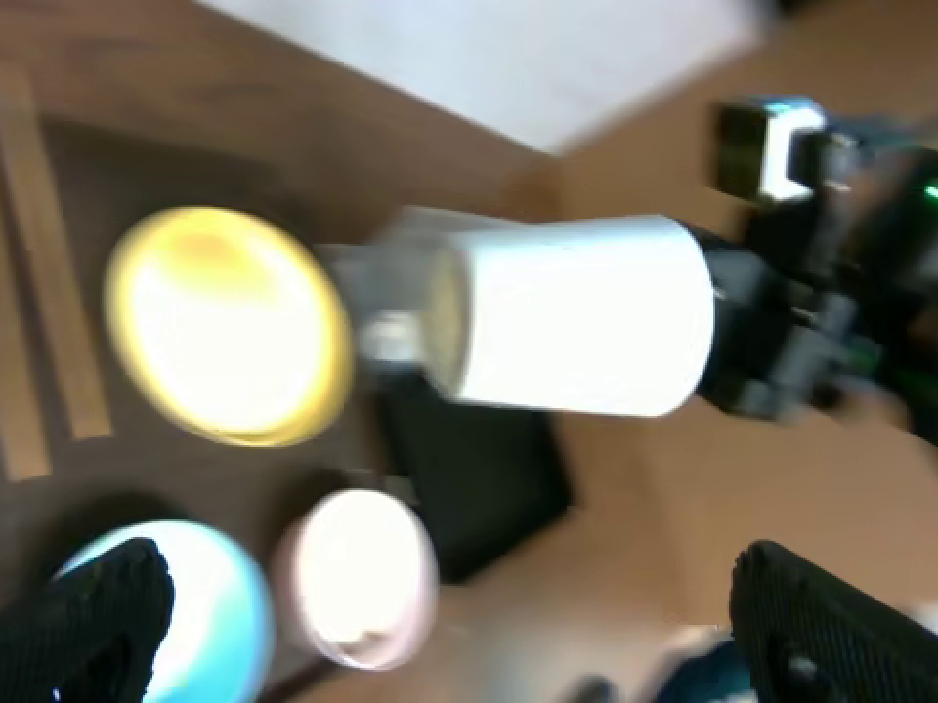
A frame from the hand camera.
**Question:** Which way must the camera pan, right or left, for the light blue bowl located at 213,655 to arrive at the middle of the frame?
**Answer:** left

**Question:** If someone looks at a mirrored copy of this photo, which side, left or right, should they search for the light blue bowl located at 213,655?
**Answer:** right

